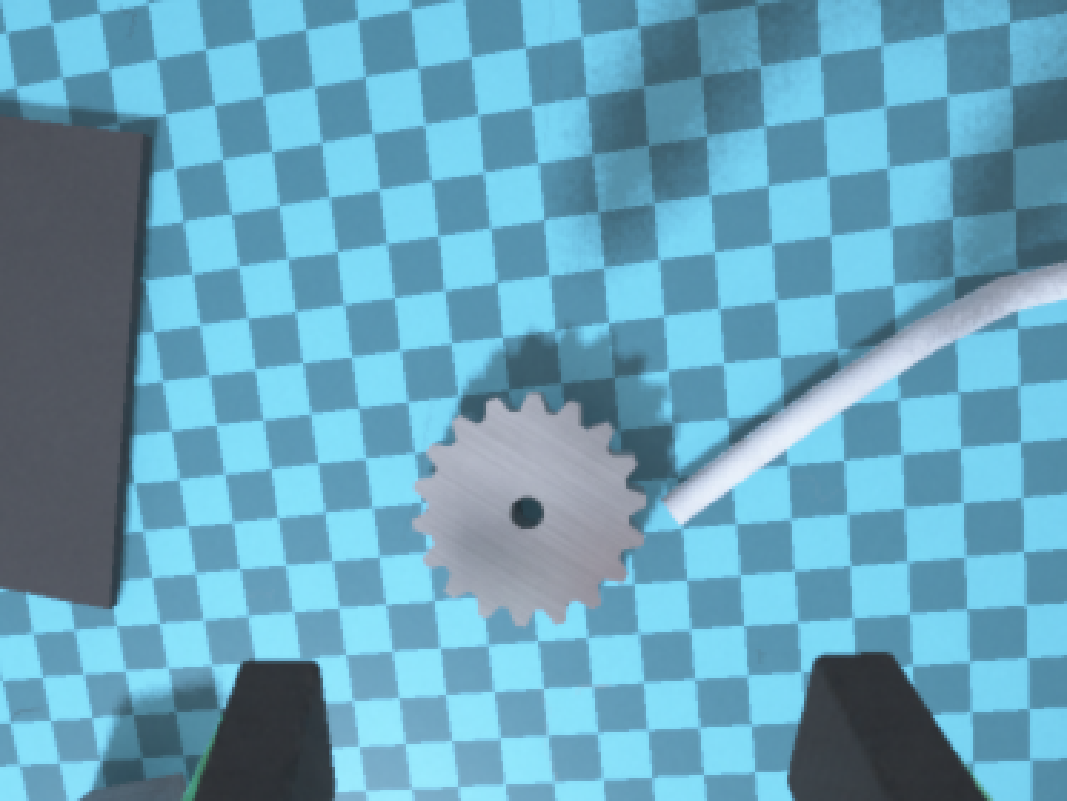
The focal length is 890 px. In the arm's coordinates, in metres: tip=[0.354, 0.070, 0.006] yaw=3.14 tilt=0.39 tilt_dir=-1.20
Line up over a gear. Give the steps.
Gear: pixel (510, 542)
Spot straight below the gripper: (581, 602)
Error right in the image: about -0.013 m
Error up in the image: about 0.011 m
Image right, in the arm's axes = (cos(yaw), sin(yaw)) = (cos(3.14), sin(3.14)) = (-1.000, 0.002)
Image up, in the arm's axes = (-sin(yaw), cos(yaw)) = (-0.002, -1.000)
Move = error right * image right + error up * image up = -0.013 * (-1.000, 0.002) + 0.011 * (-0.002, -1.000) = (0.013, -0.011) m
New position = tip + move = (0.354, 0.070) + (0.013, -0.011) = (0.367, 0.059) m
Length of the move = sqrt(0.013^2 + (-0.011)^2) = 0.017 m
Already lined up (within 0.02 m)? 0.017 < 0.02, so yes
